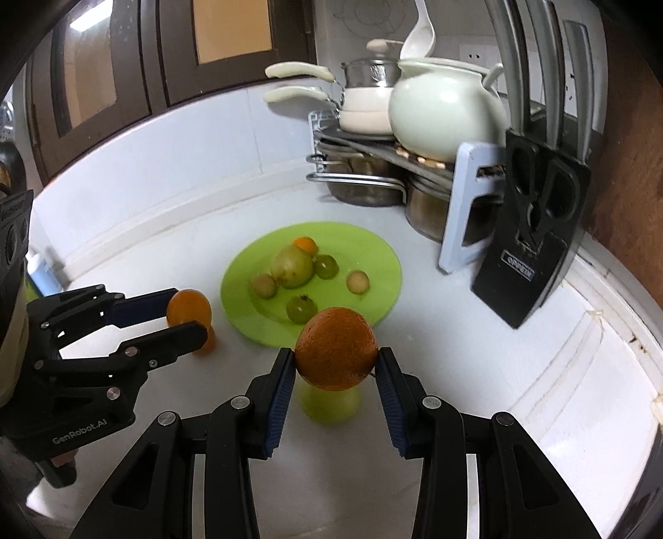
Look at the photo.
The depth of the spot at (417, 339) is 248mm.
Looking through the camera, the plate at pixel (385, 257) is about 315mm away.
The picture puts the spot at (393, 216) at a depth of 428mm.
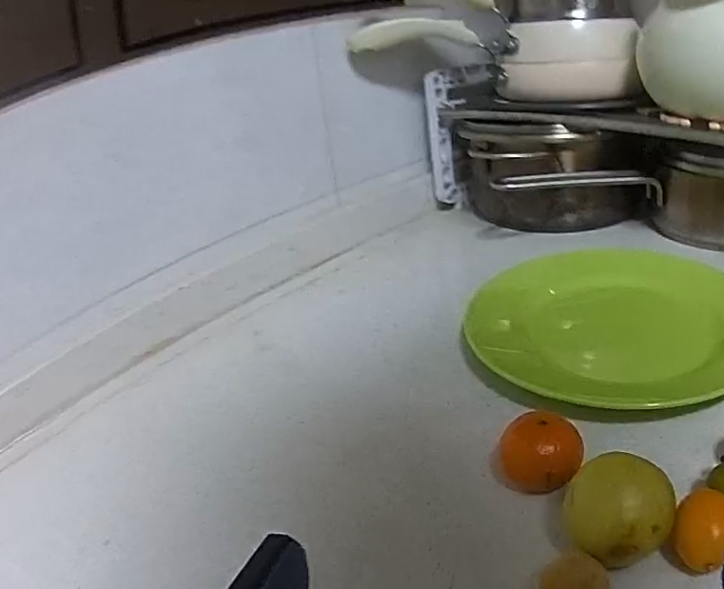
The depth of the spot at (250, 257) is 558mm.
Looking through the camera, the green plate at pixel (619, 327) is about 387mm away.
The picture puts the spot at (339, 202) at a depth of 629mm.
